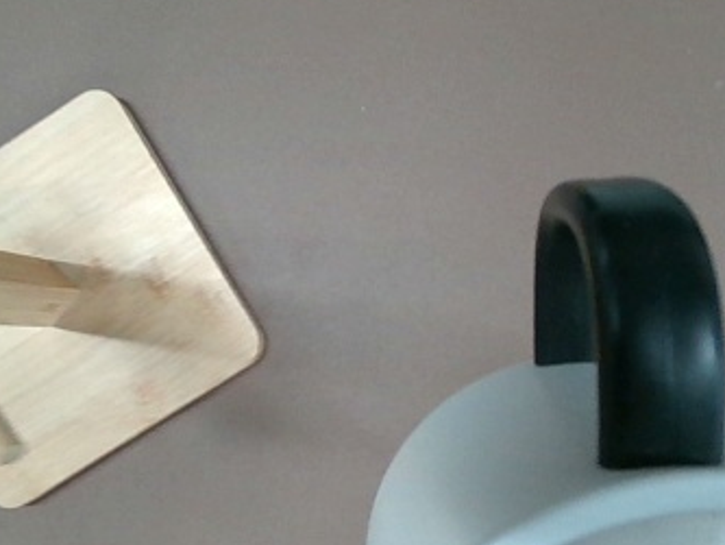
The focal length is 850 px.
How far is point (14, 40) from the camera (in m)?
0.436
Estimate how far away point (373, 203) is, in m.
0.425
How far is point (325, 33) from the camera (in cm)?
42.8
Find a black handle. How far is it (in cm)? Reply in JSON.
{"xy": [625, 299], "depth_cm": 10.6}
